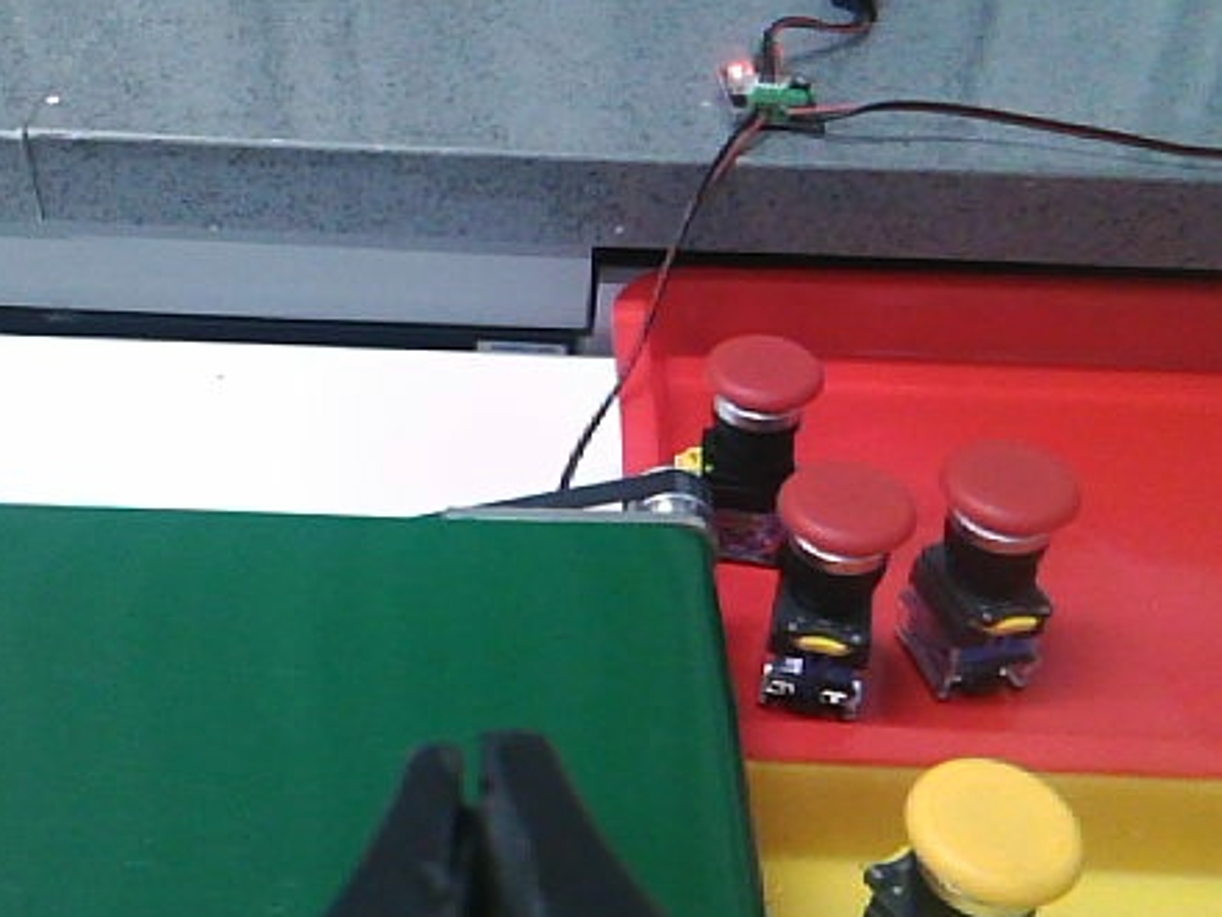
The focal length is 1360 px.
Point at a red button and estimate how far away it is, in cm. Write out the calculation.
Position in the image: (840, 507)
Edge pixels: (779, 511), (915, 511)
Size in pixels = 915 - 779 = 136 px
Real size ~ 3.7 cm
Distance from the camera = focal length * real size / size in pixels = 1360 * 3.7 / 136 = 37.0 cm
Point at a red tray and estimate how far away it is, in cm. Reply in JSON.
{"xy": [1198, 401], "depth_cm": 55.0}
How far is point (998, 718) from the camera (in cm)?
42.1
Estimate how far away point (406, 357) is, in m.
0.577
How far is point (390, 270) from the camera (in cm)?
56.6
